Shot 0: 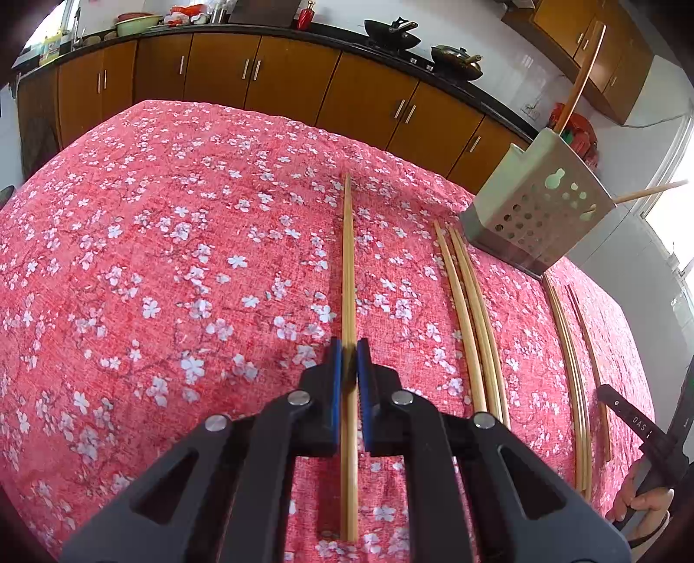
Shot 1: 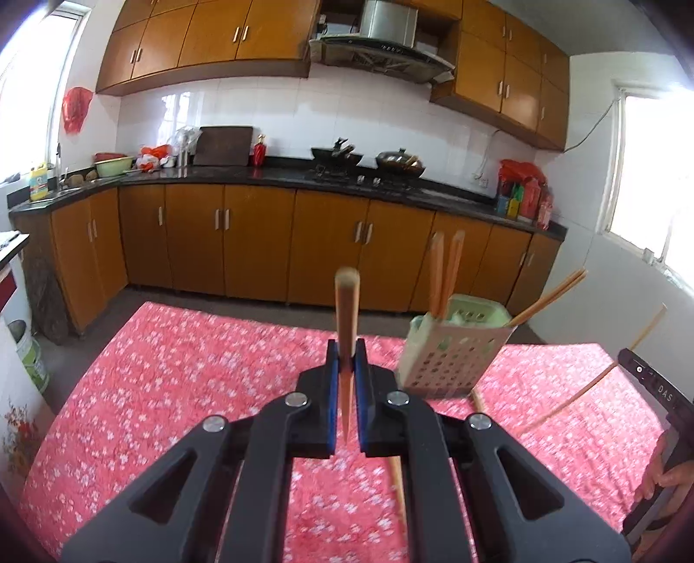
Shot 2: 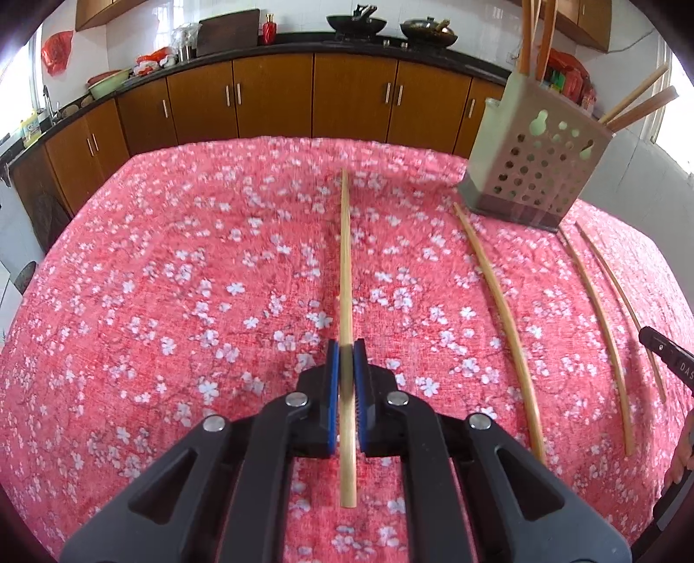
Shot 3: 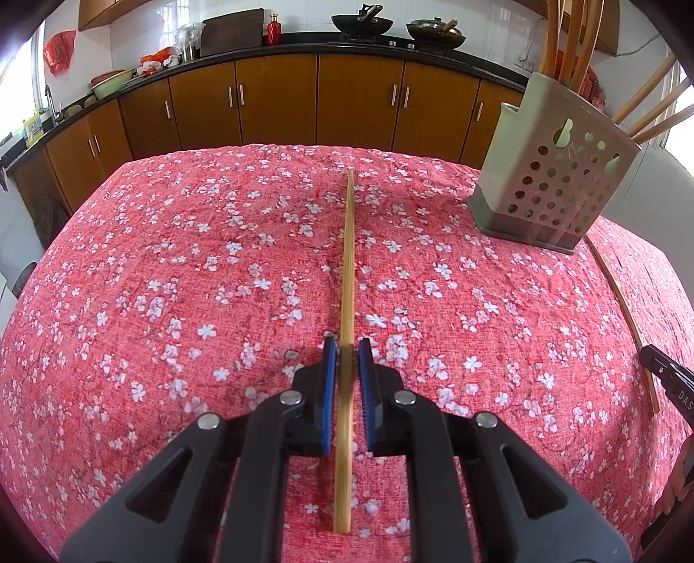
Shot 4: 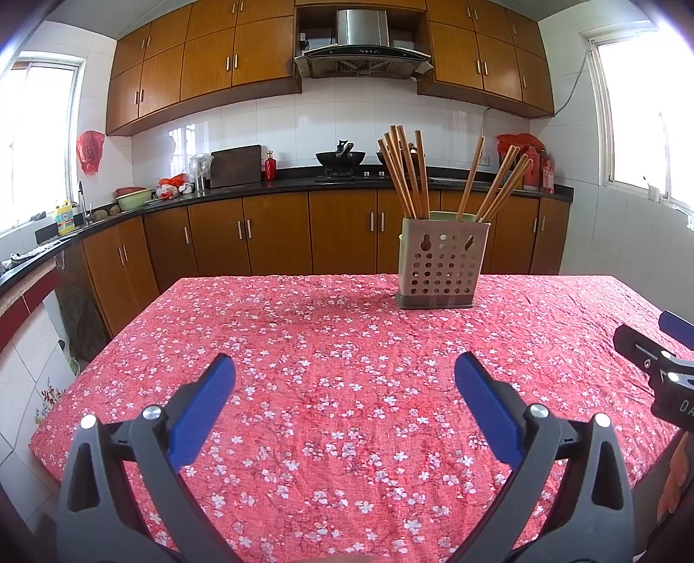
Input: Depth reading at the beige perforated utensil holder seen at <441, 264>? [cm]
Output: 37.4 centimetres.
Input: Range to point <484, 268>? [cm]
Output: 161.1 centimetres.
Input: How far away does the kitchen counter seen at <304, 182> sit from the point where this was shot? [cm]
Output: 143.7 centimetres.
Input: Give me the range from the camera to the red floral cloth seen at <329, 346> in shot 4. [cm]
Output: 32.4 centimetres.
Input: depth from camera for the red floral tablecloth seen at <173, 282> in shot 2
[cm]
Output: 15.1 centimetres.
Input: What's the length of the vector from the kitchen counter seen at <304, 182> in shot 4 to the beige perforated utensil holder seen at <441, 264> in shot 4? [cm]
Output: 125.4 centimetres.
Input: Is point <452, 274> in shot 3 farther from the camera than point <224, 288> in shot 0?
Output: Yes.
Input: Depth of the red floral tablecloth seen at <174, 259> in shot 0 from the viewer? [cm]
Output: 12.5 centimetres.
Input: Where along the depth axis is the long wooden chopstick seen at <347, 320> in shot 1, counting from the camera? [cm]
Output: 9.9 centimetres.
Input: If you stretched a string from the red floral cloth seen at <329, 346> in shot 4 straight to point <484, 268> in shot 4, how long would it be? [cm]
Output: 160.6 centimetres.
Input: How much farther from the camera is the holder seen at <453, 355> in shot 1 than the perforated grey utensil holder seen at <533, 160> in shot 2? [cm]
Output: 13.5 centimetres.
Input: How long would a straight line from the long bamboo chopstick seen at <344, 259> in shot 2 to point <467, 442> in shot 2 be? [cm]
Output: 12.2 centimetres.
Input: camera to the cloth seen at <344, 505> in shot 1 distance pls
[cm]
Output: 19.8 centimetres.
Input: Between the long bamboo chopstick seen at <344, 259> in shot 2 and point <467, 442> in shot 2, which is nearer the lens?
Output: Point <467, 442> in shot 2.
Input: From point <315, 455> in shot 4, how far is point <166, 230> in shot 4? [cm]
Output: 171.0 centimetres.
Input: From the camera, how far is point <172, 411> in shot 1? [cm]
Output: 24.7 centimetres.
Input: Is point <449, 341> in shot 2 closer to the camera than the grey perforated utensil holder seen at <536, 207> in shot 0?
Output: Yes.
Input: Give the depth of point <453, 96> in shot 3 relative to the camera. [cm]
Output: 94.2 centimetres.
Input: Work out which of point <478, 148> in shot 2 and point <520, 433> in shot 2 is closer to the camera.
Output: Point <520, 433> in shot 2.
